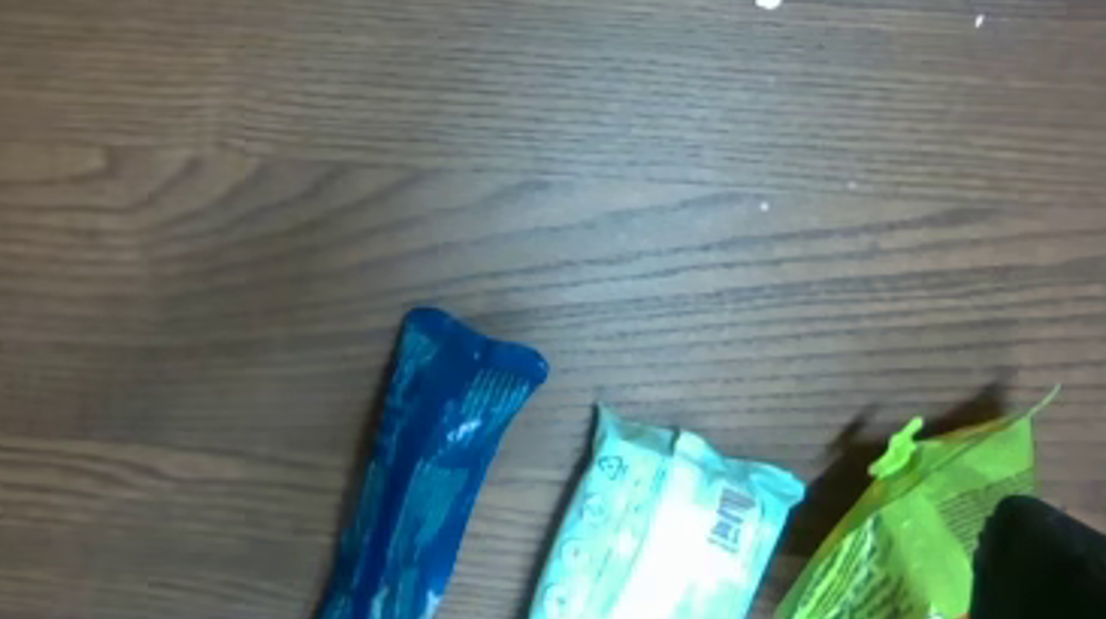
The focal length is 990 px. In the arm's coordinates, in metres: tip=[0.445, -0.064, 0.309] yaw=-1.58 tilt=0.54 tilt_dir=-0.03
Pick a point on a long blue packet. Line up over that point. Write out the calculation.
Long blue packet: pixel (469, 378)
Where the gripper would land: (429, 355)
Gap right in the picture: about 0.015 m
Gap up in the picture: about -0.009 m
Picture right, in the arm's axes = (cos(yaw), sin(yaw)) = (cos(-1.58), sin(-1.58)) = (-0.009, -1.000)
Picture up, in the arm's axes = (-sin(yaw), cos(yaw)) = (1.000, -0.009)
Move = gap right * picture right + gap up * picture up = 0.015 * (-0.009, -1.000) + (-0.009) * (1.000, -0.009) = (-0.009, -0.015) m
Goal = tip + move = (0.445, -0.064) + (-0.009, -0.015) = (0.436, -0.079) m
Distance to move = sqrt((-0.009)^2 + (-0.015)^2) = 0.017 m
Already lined up (within 0.02 m)? 0.017 < 0.02, so yes
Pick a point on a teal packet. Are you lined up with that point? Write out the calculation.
Teal packet: pixel (675, 514)
Where the gripper would land: (429, 355)
Gap right in the picture: about 0.094 m
Gap up in the picture: about -0.059 m
Picture right, in the arm's axes = (cos(yaw), sin(yaw)) = (cos(-1.58), sin(-1.58)) = (-0.009, -1.000)
Picture up, in the arm's axes = (-sin(yaw), cos(yaw)) = (1.000, -0.009)
Move = gap right * picture right + gap up * picture up = 0.094 * (-0.009, -1.000) + (-0.059) * (1.000, -0.009) = (-0.060, -0.093) m
Goal = tip + move = (0.445, -0.064) + (-0.060, -0.093) = (0.385, -0.157) m
Distance to move = sqrt((-0.060)^2 + (-0.093)^2) = 0.111 m
Lined up (within 0.02 m)? 0.111 >= 0.02, so no
